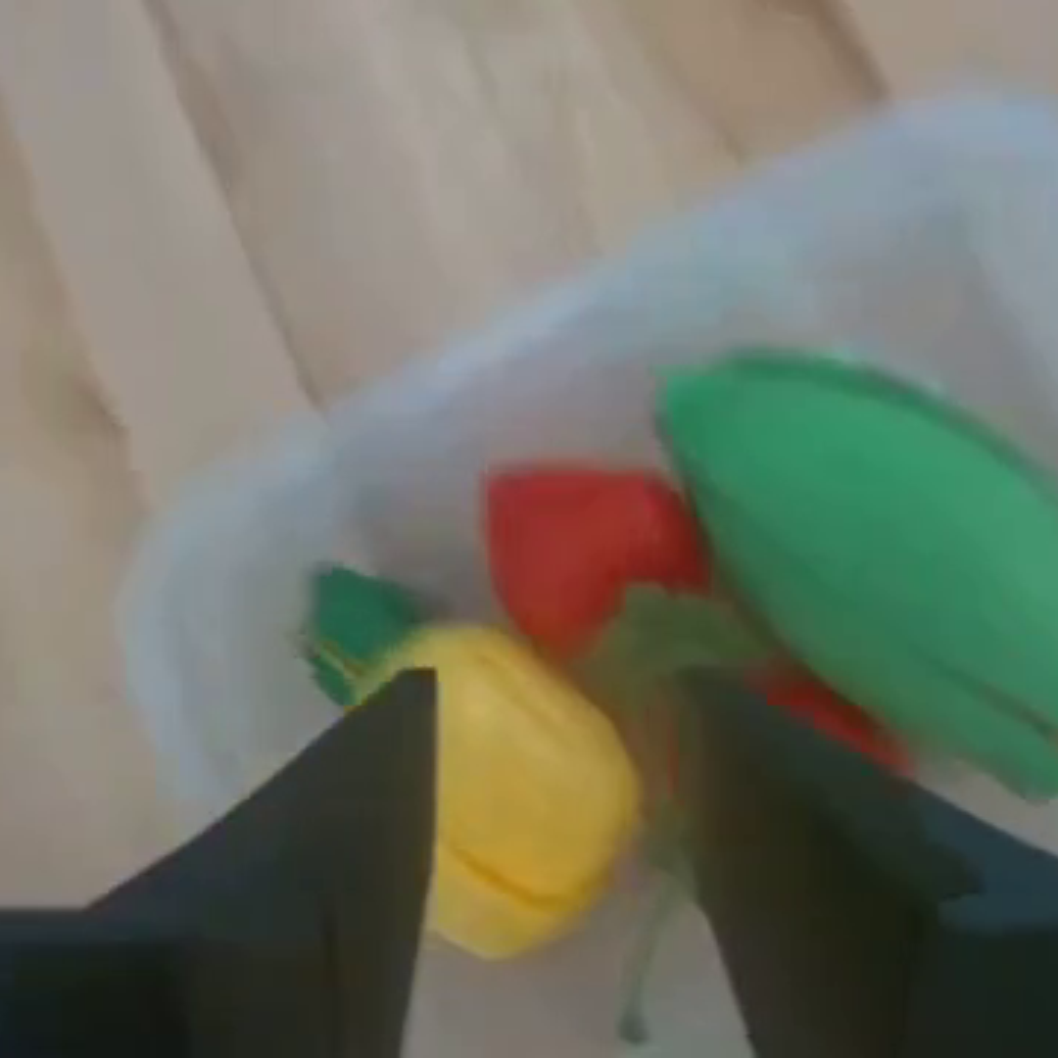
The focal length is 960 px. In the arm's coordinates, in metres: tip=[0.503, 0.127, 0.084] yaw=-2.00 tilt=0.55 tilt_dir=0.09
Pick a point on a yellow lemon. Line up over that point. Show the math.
Yellow lemon: at (501, 780)
Going straight down, the gripper lands at: (629, 681)
Error right in the image: about -0.020 m
Error up in the image: about -0.016 m
Image right, in the arm's axes = (cos(yaw), sin(yaw)) = (cos(-2.00), sin(-2.00)) = (-0.416, -0.909)
Image up, in the arm's axes = (-sin(yaw), cos(yaw)) = (0.909, -0.416)
Move = error right * image right + error up * image up = -0.020 * (-0.416, -0.909) + (-0.016) * (0.909, -0.416) = (-0.006, 0.025) m
Target = tip + move = (0.503, 0.127) + (-0.006, 0.025) = (0.497, 0.152) m
Length of the move = sqrt((-0.006)^2 + 0.025^2) = 0.026 m
Lined up already (within 0.02 m)? 0.026 >= 0.02, so no
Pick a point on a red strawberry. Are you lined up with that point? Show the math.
Red strawberry: at (592, 545)
Going straight down, the gripper lands at: (629, 681)
Error right in the image: about -0.007 m
Error up in the image: about 0.022 m
Image right, in the arm's axes = (cos(yaw), sin(yaw)) = (cos(-2.00), sin(-2.00)) = (-0.416, -0.909)
Image up, in the arm's axes = (-sin(yaw), cos(yaw)) = (0.909, -0.416)
Move = error right * image right + error up * image up = -0.007 * (-0.416, -0.909) + 0.022 * (0.909, -0.416) = (0.023, -0.003) m
Target = tip + move = (0.503, 0.127) + (0.023, -0.003) = (0.526, 0.124) m
Length of the move = sqrt(0.023^2 + (-0.003)^2) = 0.023 m
Lined up (within 0.02 m)? 0.023 >= 0.02, so no
